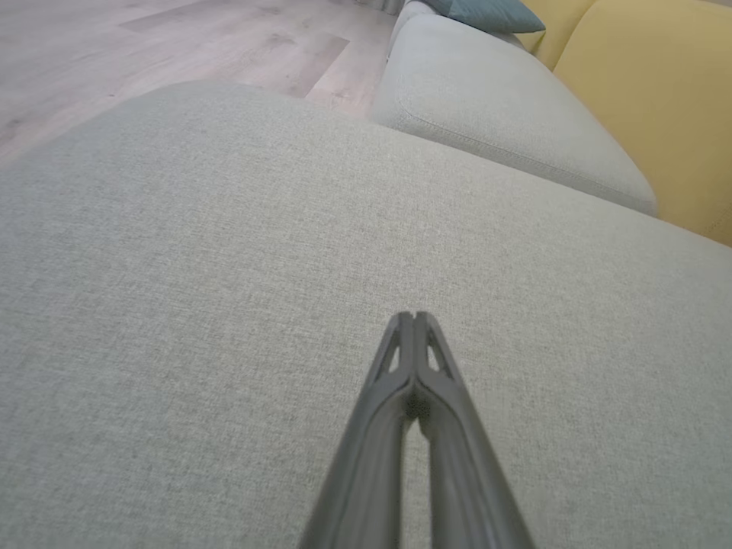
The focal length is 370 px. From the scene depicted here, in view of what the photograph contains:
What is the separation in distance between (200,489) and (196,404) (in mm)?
35

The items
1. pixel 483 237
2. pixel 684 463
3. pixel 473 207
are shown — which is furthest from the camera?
pixel 473 207

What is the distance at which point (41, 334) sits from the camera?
178 mm

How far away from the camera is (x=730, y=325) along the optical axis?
0.286 metres

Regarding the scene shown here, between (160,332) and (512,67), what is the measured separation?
1.093 meters

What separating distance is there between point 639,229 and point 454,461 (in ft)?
1.490

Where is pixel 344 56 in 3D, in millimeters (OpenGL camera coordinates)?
(-104, 1095, -1921)

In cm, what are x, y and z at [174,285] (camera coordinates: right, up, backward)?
(-10.0, -0.6, -20.7)

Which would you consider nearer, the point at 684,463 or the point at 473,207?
the point at 684,463

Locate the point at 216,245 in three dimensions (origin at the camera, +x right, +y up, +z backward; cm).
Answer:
(-8.7, 1.7, -23.3)

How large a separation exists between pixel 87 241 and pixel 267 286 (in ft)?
0.327

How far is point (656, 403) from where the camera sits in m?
0.212

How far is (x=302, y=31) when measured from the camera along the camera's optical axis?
2.043 meters

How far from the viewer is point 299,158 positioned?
0.326 meters

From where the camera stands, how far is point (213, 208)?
0.256 metres

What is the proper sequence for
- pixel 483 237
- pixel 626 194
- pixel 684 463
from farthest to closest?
pixel 626 194 > pixel 483 237 > pixel 684 463

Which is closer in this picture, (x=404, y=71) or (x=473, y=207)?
(x=473, y=207)

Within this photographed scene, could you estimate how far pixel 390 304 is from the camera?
225 mm

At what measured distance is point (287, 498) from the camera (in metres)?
0.152

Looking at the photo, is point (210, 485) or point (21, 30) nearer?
point (210, 485)

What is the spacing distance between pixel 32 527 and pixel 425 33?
1233 mm

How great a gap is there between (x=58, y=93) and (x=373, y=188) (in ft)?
3.686

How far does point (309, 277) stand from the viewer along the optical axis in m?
0.228
